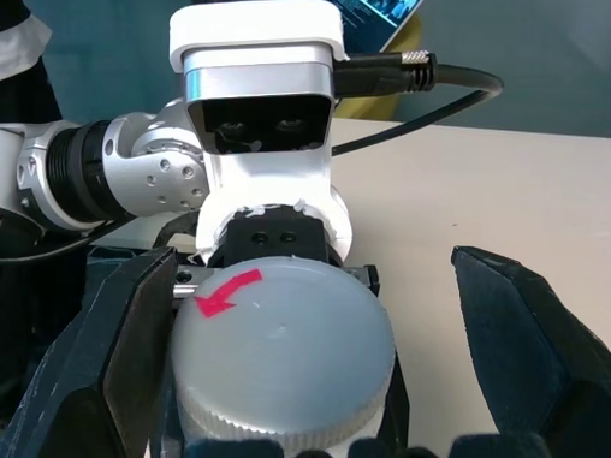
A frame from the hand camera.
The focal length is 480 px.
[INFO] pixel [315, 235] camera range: 18.3 cm
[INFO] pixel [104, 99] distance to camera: 136.9 cm
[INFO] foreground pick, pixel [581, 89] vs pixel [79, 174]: pixel [79, 174]
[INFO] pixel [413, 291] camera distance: 41.6 cm
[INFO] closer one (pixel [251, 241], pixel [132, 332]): pixel [132, 332]
